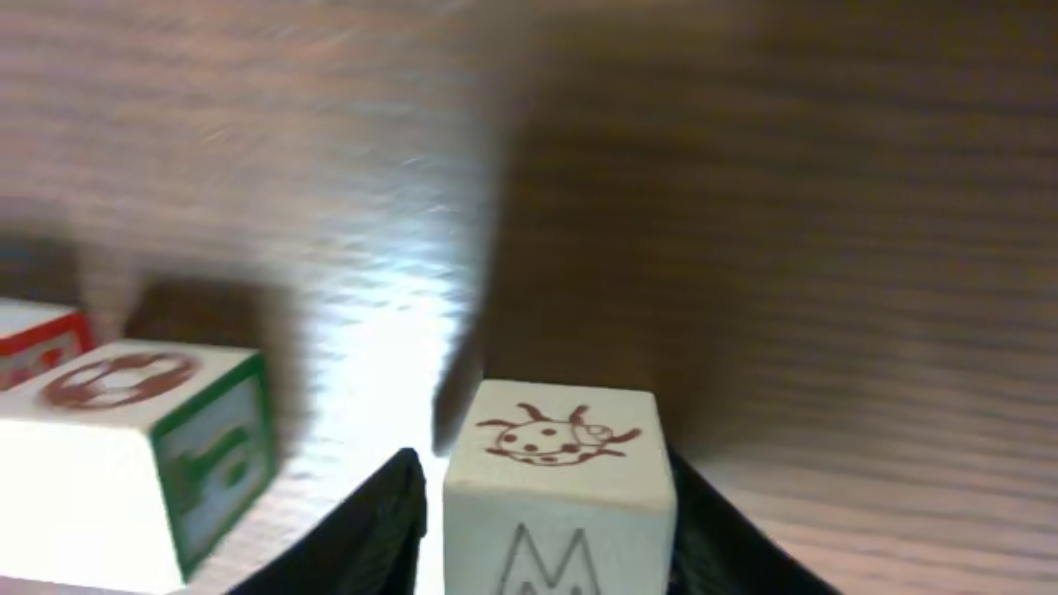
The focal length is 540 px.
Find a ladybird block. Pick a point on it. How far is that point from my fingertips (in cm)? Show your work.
Where the fingertips would meet: at (523, 492), depth ≈ 9.5 cm
Ladybird block: at (556, 480), depth ≈ 7.2 cm
Forward = object depth - fingertip depth = 7.2 - 9.5 = -2.3 cm
Right of the fingertips ≈ 0.5 cm
Down from the fingertips ≈ -1.0 cm
Straight-line distance = √(forward² + right² + down²) = √((-2.3)² + 0.5² + (-1.0)²) = 2.6 cm
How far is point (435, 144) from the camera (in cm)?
8.7
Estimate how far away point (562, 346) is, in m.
0.095
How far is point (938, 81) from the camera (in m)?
0.076
